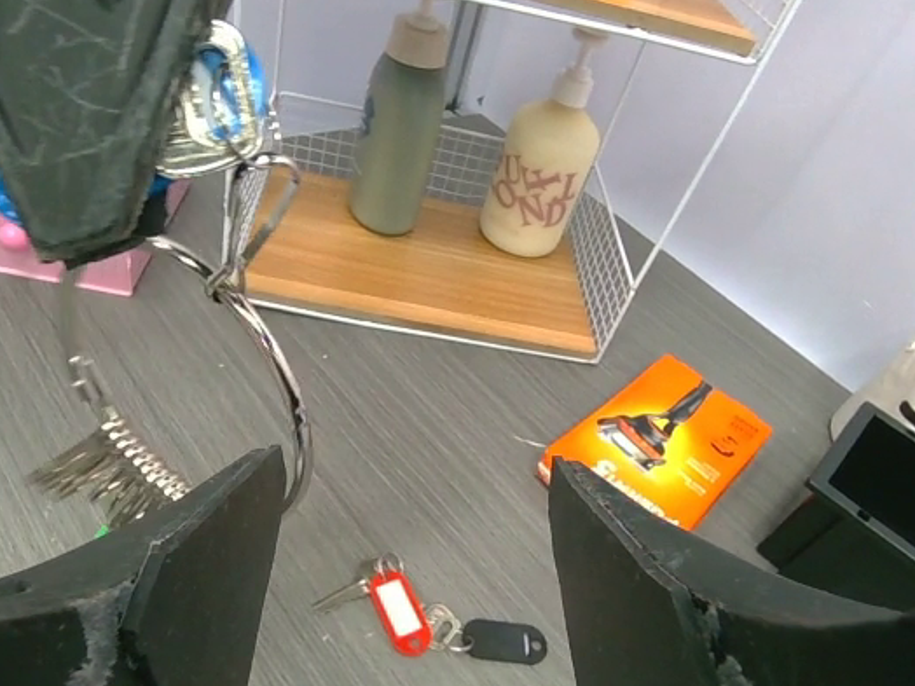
In the photo, the red-tagged key is found to the left of the gripper.
The approach-axis offset between the TCP and the red-tagged key is 6 cm.
